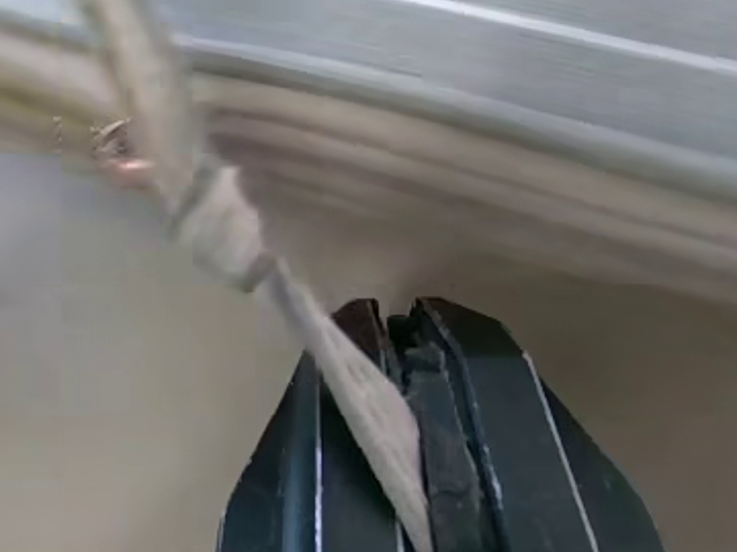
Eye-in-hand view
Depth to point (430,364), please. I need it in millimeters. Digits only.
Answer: 74
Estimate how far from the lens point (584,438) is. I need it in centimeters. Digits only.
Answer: 6.9
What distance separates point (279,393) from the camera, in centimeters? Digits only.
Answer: 8.8
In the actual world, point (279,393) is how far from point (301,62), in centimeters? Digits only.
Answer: 3.5
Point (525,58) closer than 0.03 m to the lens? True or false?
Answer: false
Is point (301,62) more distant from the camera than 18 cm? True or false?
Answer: false
